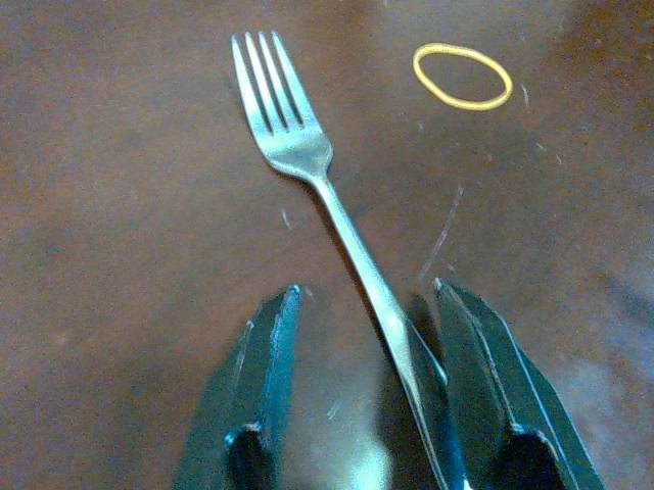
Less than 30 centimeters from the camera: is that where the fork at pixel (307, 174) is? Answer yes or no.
Yes.
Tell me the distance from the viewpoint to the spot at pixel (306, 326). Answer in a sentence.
The estimated depth of the spot at pixel (306, 326) from the camera is 11.7 centimeters.
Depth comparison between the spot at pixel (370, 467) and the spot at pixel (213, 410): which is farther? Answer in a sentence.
Checking the spot at pixel (370, 467) against the spot at pixel (213, 410), the farther from the camera turns out to be the spot at pixel (370, 467).
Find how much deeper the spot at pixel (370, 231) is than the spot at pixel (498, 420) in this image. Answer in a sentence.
With the spot at pixel (498, 420) set to zero depth, the spot at pixel (370, 231) sits at 6.4 centimeters.
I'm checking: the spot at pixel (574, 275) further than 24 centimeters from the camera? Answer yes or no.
No.
